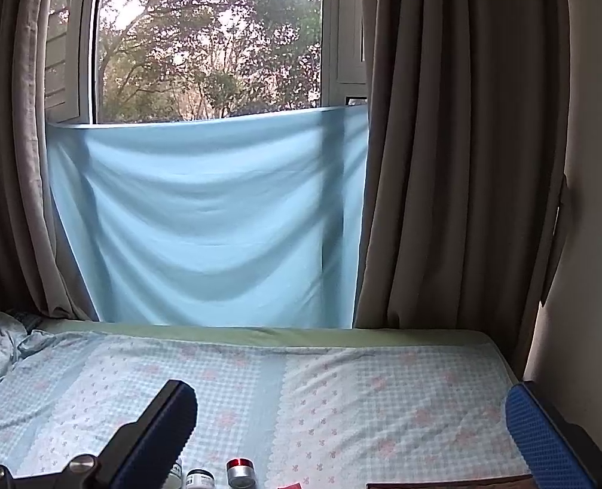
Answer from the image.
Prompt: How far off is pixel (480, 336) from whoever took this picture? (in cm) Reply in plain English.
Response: Seen from the camera, pixel (480, 336) lies at a depth of 95.1cm.

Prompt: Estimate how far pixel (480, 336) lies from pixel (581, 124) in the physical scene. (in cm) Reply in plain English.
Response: The straight-line distance between pixel (581, 124) and pixel (480, 336) is 67.7cm.

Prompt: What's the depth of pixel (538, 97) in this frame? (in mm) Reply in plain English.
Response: The depth of pixel (538, 97) is 760mm.

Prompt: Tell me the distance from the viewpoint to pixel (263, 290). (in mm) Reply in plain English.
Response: In this image, the depth of pixel (263, 290) is roughly 1284mm.

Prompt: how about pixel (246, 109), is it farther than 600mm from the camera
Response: Yes.

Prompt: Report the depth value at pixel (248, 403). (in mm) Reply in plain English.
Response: Pixel (248, 403) appears at a camera distance of 793mm.

